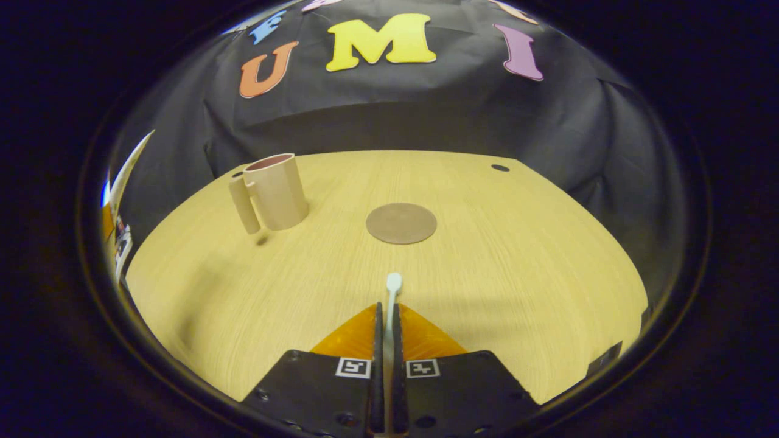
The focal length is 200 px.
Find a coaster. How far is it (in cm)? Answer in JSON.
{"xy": [401, 223], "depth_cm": 27.4}
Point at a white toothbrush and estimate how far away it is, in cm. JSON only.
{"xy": [392, 292], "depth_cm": 17.3}
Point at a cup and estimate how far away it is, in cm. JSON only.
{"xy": [272, 191], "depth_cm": 23.3}
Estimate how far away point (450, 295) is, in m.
0.17
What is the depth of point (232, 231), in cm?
26.5
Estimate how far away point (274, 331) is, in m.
0.14
